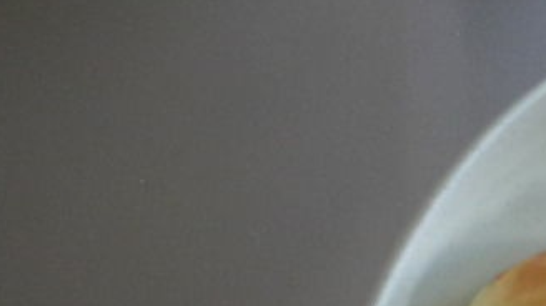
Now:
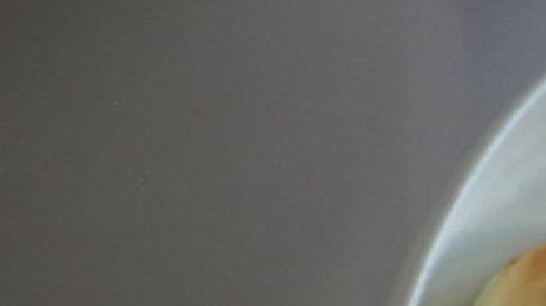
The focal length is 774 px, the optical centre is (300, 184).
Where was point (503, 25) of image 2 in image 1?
[504, 27]
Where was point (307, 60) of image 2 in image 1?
[308, 62]
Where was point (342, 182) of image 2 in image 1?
[343, 183]
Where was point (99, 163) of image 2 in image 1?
[99, 165]
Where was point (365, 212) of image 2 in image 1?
[366, 213]
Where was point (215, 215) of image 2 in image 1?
[216, 217]
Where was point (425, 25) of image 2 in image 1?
[426, 27]
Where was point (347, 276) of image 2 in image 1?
[348, 278]
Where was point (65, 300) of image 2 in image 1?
[66, 302]
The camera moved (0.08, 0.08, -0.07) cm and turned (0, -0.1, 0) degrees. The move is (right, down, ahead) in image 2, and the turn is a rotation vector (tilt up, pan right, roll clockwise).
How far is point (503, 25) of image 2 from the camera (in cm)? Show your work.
In image 1: (504, 27)
Lens distortion: small
Without the rotation = (504, 27) rotated by (0, 0.1, 0) degrees = (505, 27)
Shift in x = 505 - 503 = 2 px, too small to triangulate
Depth ~ 41.4 cm
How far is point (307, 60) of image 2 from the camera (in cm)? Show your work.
In image 1: (308, 62)
Lens distortion: small
Without the rotation = (308, 62) rotated by (0, 0.1, 0) degrees = (309, 62)
Shift in x = 309 - 307 = 2 px, too small to triangulate
Depth ~ 37.6 cm
